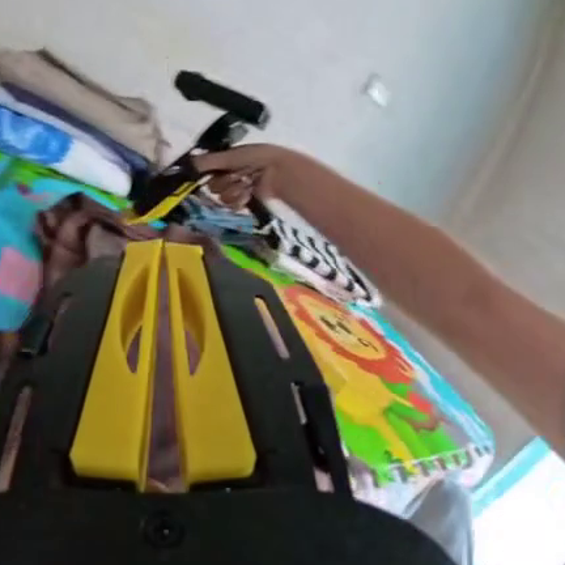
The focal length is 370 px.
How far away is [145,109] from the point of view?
3.553 feet

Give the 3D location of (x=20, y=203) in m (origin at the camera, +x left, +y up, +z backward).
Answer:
(0.460, 0.136, -0.529)

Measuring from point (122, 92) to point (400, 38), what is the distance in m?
1.370

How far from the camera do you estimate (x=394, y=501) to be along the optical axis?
587mm

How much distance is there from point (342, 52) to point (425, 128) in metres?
0.766

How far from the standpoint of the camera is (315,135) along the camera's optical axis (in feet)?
5.309

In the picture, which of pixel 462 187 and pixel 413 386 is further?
pixel 462 187

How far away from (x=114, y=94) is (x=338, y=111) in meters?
1.033

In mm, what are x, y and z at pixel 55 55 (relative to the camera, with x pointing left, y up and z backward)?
(641, 681, -813)

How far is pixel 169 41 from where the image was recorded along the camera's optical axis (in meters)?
1.072

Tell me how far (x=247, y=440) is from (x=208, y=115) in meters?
1.411

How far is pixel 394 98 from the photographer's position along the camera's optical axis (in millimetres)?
1742

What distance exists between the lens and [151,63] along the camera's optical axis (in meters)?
1.085

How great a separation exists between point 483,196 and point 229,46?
216.4 cm

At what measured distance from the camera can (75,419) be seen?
2.47 inches

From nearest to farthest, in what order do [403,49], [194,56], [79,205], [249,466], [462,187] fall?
1. [249,466]
2. [79,205]
3. [194,56]
4. [403,49]
5. [462,187]

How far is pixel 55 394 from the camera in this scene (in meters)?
0.065

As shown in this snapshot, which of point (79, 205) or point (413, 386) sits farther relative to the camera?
point (413, 386)

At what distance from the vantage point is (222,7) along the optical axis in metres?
1.097

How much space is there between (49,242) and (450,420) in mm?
1060

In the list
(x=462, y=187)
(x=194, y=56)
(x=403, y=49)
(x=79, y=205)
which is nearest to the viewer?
(x=79, y=205)

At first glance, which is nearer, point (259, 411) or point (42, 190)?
point (259, 411)

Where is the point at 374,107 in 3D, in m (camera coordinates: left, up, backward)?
(-0.494, 0.829, -1.705)
